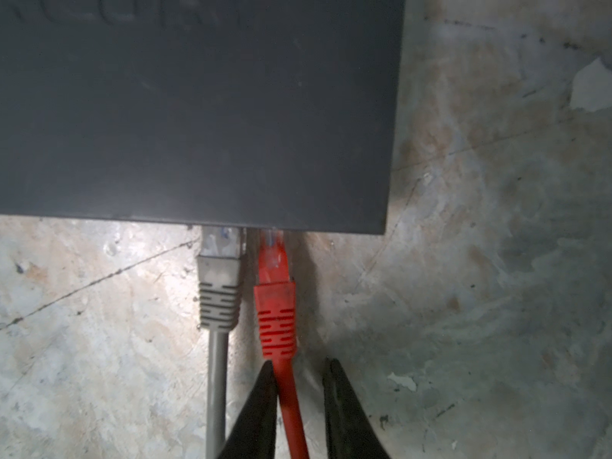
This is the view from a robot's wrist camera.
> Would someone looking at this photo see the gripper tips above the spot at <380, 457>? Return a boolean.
True
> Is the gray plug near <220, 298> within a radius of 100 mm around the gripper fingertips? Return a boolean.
True
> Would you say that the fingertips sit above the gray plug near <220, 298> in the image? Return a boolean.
False
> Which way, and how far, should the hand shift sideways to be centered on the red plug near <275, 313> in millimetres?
Left: 7 mm
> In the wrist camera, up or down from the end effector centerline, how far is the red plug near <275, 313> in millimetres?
Up: 26 mm
